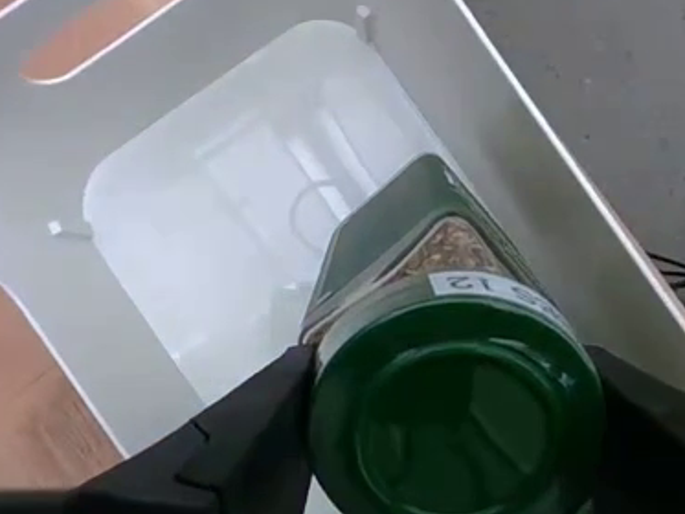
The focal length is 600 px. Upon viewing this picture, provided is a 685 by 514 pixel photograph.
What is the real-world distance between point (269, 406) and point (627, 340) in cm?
12.2

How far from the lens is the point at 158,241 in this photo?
0.720ft

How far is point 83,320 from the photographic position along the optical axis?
188 mm

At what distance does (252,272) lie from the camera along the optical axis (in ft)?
0.711

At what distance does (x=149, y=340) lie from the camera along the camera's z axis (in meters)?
0.215

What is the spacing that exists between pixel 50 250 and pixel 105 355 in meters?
0.039

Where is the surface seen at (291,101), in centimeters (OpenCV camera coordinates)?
(-1.8, -5.6, 21.6)

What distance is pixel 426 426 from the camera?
85mm

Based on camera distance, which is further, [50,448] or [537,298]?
[50,448]

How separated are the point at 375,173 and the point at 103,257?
0.103 metres

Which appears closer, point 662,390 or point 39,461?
point 662,390

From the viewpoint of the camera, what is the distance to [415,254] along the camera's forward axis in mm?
106

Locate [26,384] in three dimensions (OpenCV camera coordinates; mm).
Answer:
(-115, 47, 225)

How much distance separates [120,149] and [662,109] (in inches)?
40.55

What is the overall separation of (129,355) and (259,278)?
50 mm

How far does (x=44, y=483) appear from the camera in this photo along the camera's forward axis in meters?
0.224

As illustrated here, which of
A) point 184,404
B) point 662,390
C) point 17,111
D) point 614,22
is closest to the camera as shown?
point 662,390

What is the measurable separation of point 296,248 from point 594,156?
3.042 ft

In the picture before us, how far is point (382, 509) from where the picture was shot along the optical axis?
8.7 cm

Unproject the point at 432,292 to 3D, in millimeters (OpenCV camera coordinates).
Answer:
(13, 5, 85)

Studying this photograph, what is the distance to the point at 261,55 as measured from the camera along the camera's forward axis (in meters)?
0.217

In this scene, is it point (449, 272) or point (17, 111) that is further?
point (17, 111)

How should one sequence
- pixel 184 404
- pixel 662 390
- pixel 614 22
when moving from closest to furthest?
pixel 662 390, pixel 184 404, pixel 614 22
